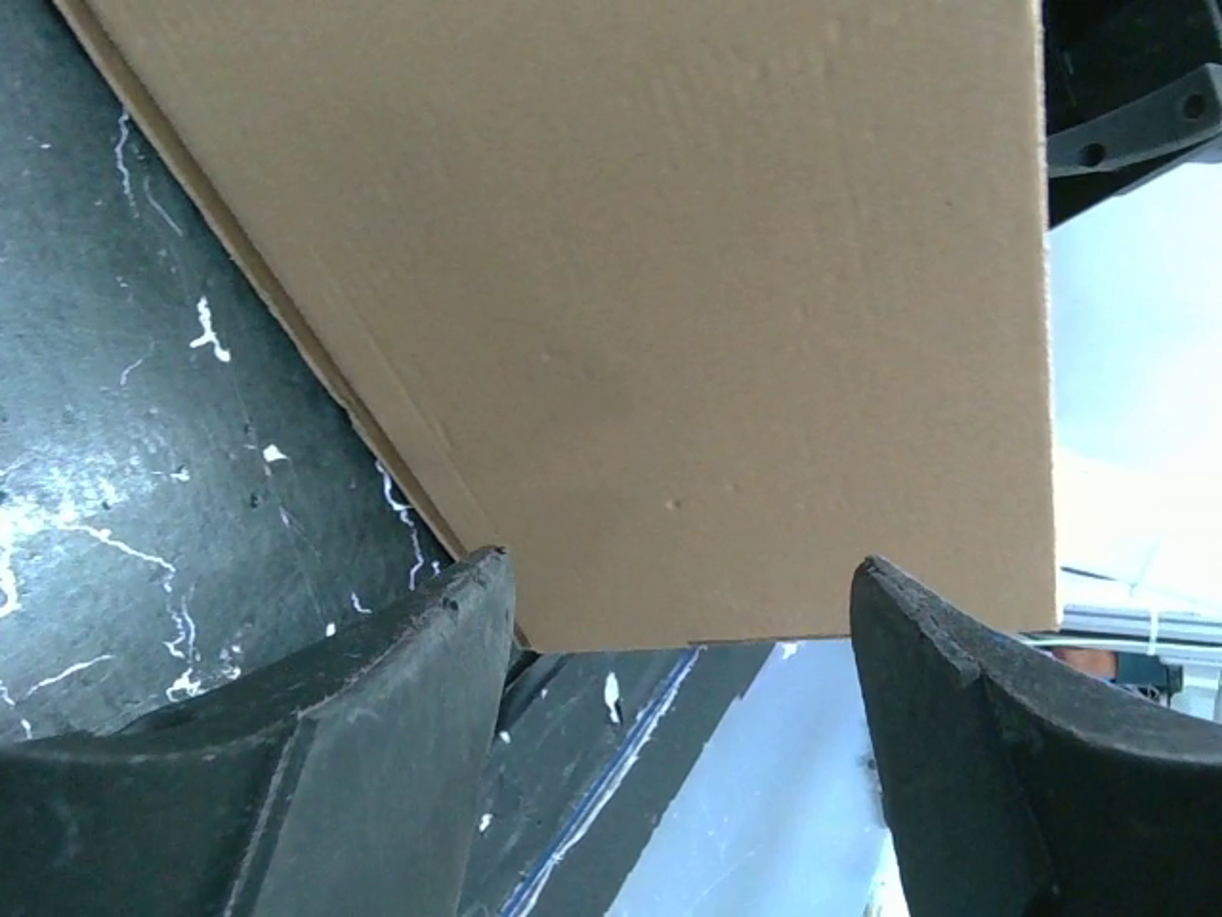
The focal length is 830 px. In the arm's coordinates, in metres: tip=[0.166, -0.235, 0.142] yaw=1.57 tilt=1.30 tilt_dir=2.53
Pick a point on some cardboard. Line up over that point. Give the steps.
Cardboard: pixel (631, 234)
Spot straight below the gripper: (215, 542)
Offset right in the picture ≈ 0.022 m
Offset up in the picture ≈ 0.070 m
Picture right, in the arm's axes = (cos(yaw), sin(yaw)) = (cos(1.57), sin(1.57)) = (0.001, 1.000)
Picture up, in the arm's axes = (-sin(yaw), cos(yaw)) = (-1.000, 0.001)
Move = offset right * picture right + offset up * picture up = 0.022 * (0.001, 1.000) + 0.070 * (-1.000, 0.001) = (-0.070, 0.022) m
Target = tip + move = (0.166, -0.235) + (-0.070, 0.022) = (0.096, -0.213) m
Distance to move = sqrt((-0.070)^2 + 0.022^2) = 0.073 m
Lined up before moving (within 0.02 m)? 0.073 >= 0.02, so no
